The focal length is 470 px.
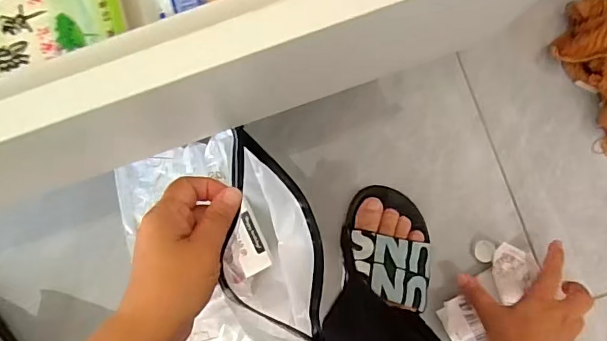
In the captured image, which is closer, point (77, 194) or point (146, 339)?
point (146, 339)

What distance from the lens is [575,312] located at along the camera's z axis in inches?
19.74

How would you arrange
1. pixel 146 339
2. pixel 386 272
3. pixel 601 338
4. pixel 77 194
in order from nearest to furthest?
1. pixel 146 339
2. pixel 386 272
3. pixel 601 338
4. pixel 77 194

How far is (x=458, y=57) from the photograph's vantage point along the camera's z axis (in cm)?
58.5

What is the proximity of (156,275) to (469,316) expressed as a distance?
0.39 metres

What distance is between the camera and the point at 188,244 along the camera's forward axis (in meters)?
0.33

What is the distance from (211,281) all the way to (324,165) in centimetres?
29.7

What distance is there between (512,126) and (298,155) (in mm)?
273

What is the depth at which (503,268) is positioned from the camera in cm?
55.0

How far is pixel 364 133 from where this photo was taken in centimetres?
59.5

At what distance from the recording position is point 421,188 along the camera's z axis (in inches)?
23.20

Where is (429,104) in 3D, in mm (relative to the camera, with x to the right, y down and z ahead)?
(159, -85, 588)

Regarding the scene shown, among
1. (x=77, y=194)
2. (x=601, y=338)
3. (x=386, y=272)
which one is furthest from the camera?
(x=77, y=194)

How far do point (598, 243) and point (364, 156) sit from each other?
300 millimetres

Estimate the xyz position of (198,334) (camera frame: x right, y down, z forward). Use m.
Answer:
(-0.125, 0.193, 0.570)

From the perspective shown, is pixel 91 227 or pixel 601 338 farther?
pixel 91 227

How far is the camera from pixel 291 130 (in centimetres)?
59.1

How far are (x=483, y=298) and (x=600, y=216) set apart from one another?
20.3 cm

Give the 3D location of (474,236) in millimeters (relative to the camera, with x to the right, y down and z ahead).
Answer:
(214, 80, 595)

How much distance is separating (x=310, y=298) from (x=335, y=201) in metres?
0.19

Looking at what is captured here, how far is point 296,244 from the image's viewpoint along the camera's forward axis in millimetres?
475

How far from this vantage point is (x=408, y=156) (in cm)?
59.1

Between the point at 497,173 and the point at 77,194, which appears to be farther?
the point at 77,194
